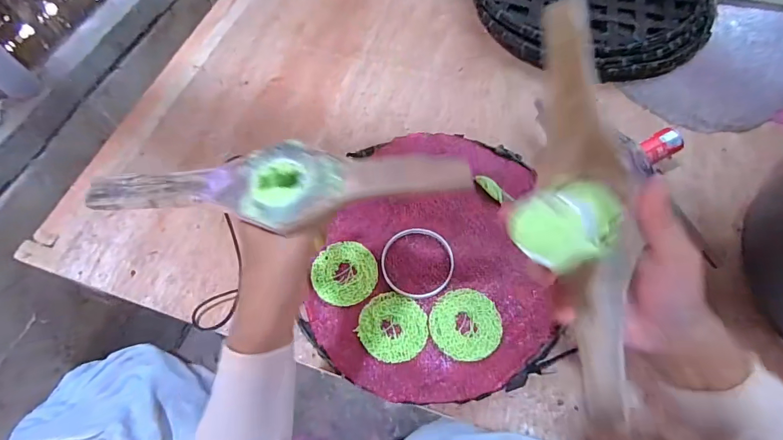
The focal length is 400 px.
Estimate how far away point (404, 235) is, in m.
0.490
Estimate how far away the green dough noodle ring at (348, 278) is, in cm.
50.1
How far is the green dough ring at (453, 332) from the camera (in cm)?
46.7
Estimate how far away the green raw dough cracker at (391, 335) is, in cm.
46.9
